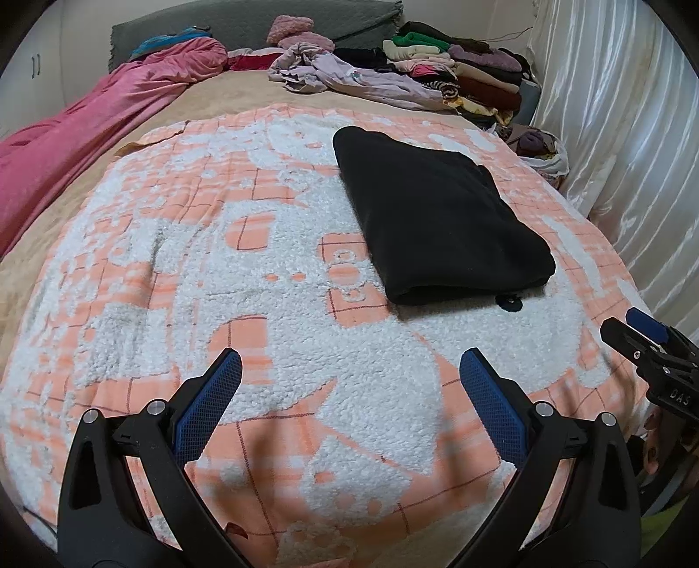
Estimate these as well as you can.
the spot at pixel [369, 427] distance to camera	143 mm
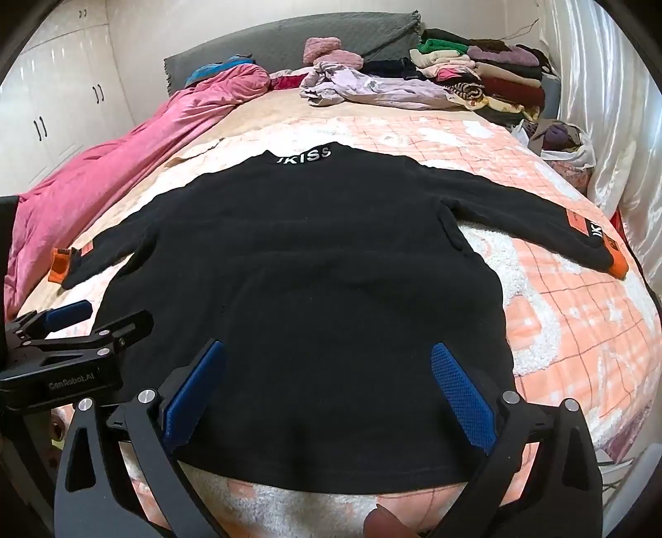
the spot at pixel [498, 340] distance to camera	158 mm
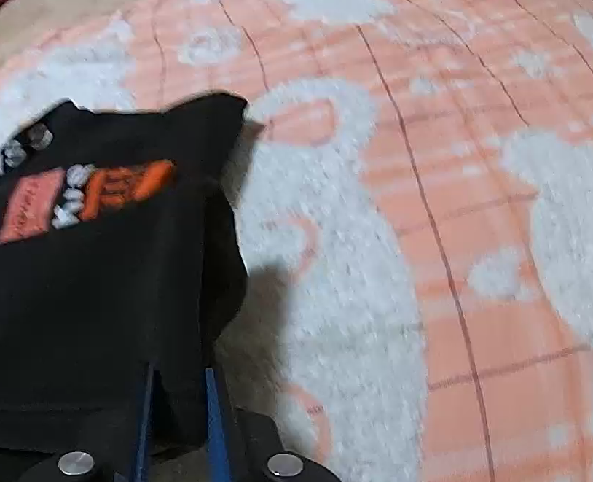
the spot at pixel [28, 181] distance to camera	252 mm
